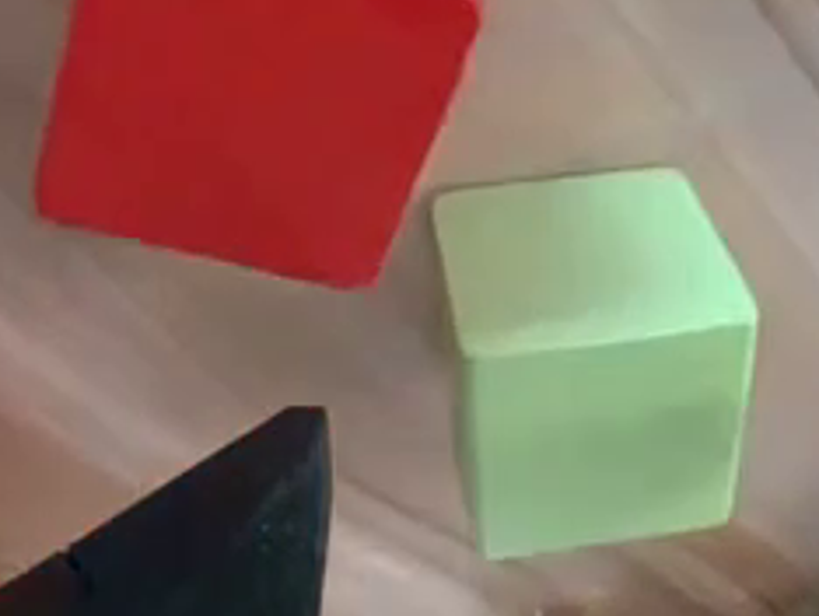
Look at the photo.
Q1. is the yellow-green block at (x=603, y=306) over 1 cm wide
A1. Yes.

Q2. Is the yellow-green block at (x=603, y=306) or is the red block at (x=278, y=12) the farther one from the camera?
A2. The yellow-green block.

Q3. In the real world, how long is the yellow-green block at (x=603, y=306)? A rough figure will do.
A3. 4 cm.

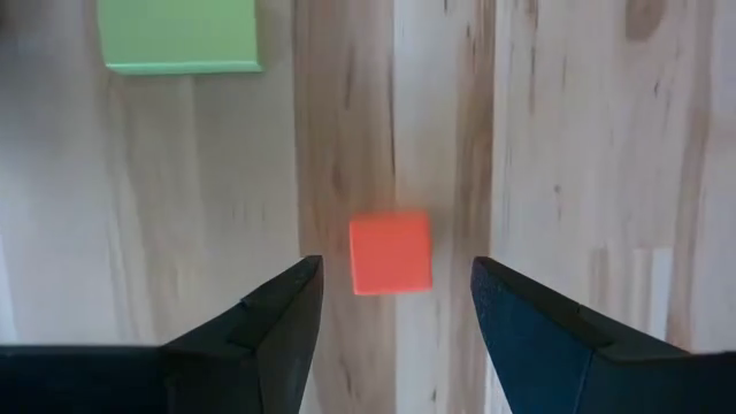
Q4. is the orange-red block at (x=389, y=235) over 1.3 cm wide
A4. Yes.

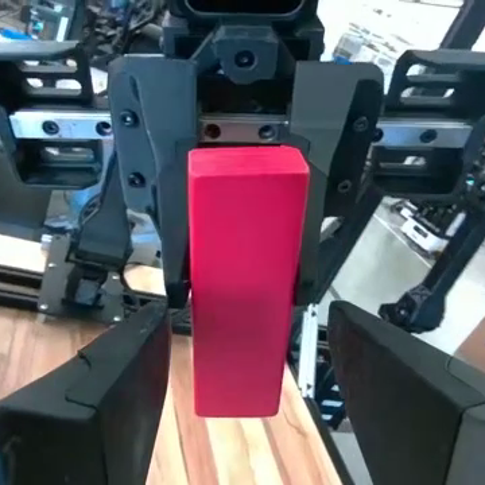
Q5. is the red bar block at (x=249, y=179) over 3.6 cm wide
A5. No.

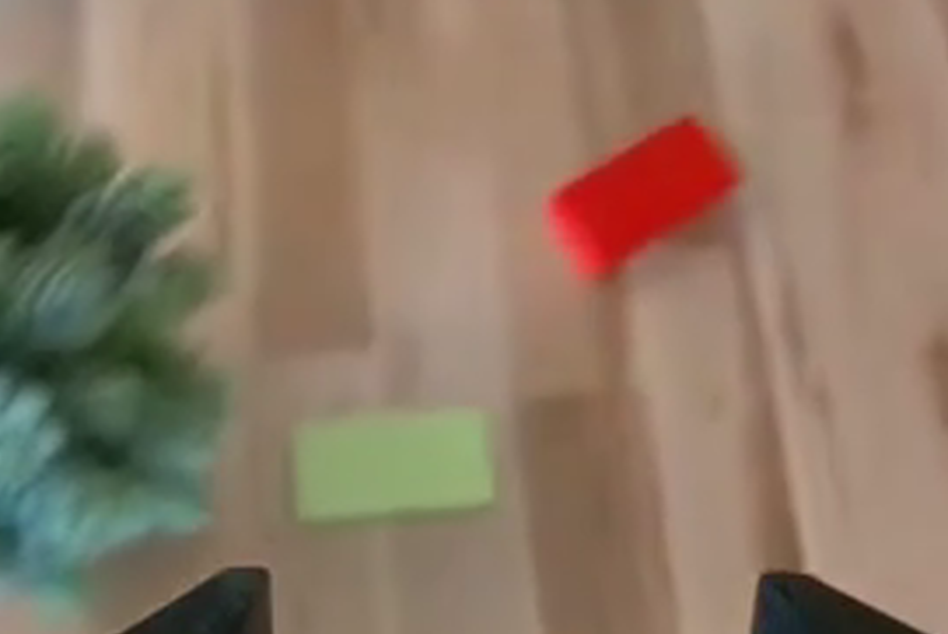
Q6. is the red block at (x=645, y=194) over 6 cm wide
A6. No.

